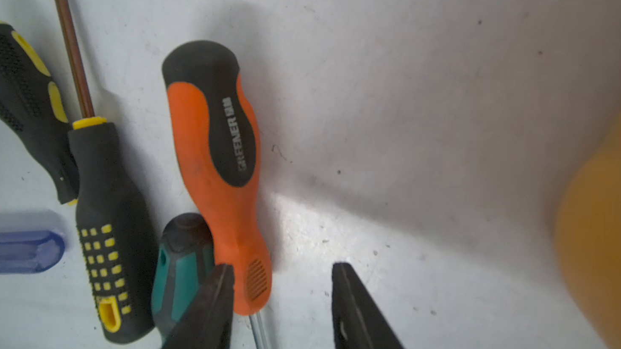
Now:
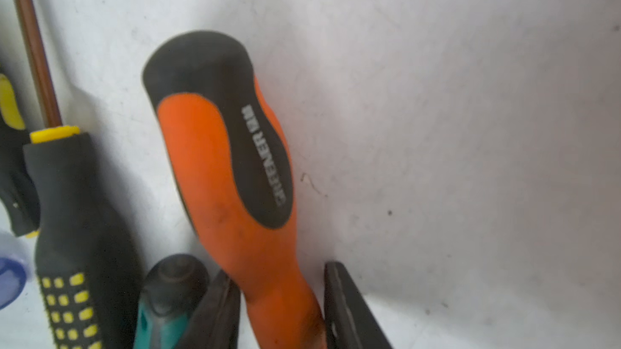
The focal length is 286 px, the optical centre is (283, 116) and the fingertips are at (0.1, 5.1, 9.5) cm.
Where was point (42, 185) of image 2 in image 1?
[81, 159]
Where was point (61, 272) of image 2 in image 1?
[95, 223]
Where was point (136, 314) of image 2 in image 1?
[155, 256]
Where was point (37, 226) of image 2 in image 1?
[77, 193]
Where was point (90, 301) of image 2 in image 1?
[116, 246]
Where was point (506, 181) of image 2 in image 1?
[421, 141]
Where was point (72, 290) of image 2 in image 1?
[103, 237]
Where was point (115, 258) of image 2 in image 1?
[135, 216]
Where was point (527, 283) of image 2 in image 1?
[447, 222]
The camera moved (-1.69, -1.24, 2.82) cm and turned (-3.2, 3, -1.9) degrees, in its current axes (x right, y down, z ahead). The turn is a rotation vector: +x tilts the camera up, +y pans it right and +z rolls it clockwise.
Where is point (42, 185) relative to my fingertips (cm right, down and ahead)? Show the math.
Match in image 1: (81, 159)
Lens distortion: small
Corrected for the turn = (81, 159) rotated by (3.2, -3, 1.9) degrees = (58, 137)
Disparity in y = 137 - 185 = -48 px
Pixels from centre = 137 - 116 = 21 px
Depth = (focal length * move down - pixels from centre * move ahead) / disparity = (286 * (-1.24) - 21 * 2.82) / (-48) = (-354.64 - 59.22) / (-48) = -413.86 / (-48) = 8.6 cm
Right of the camera ≈ -7.3 cm
Down from the camera ≈ 1.9 cm
From the fingertips = (right, down, depth) - fingertips = (-7.3, 1.9, 8.6) - (0.1, 5.1, 9.5) = (-7.4, -3.2, -0.9) cm
Between the fingers? no
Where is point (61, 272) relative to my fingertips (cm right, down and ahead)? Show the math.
Match in image 1: (95, 223)
Lens distortion: small
Corrected for the turn = (95, 223) rotated by (3.2, -3, 1.9) degrees = (73, 202)
Disparity in y = 202 - 272 = -70 px
Pixels from centre = 202 - 116 = 86 px
Depth = (focal length * move down - pixels from centre * move ahead) / disparity = (286 * (-1.24) - 86 * 2.82) / (-70) = (-354.64 - 242.52) / (-70) = -597.16 / (-70) = 8.5 cm
Right of the camera ≈ -6.7 cm
Down from the camera ≈ 4.3 cm
From the fingertips = (right, down, depth) - fingertips = (-6.7, 4.3, 8.5) - (0.1, 5.1, 9.5) = (-6.8, -0.8, -1.0) cm
Between the fingers? no
